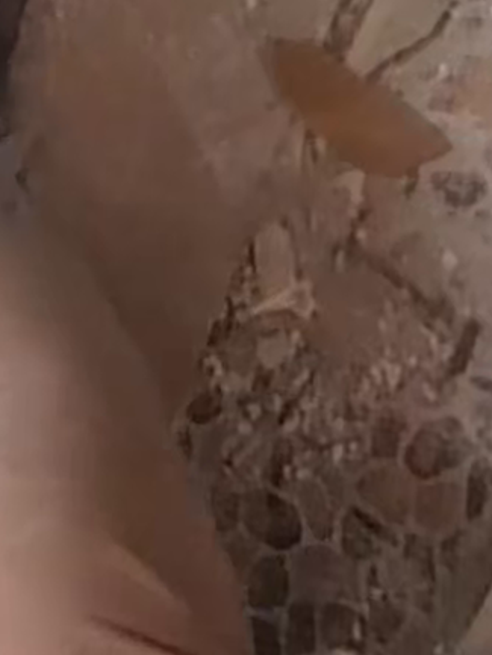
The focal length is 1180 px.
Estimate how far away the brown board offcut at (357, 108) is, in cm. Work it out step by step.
Edge pixels: (267, 42), (429, 164)
True span ≈ 13.4 cm
Apparent span = √((429 - 267)² + (164 - 42)²) = 203 px
Depth = focal length × true span / apparent span = 1180 × 13.4 / 203 = 77.9 cm
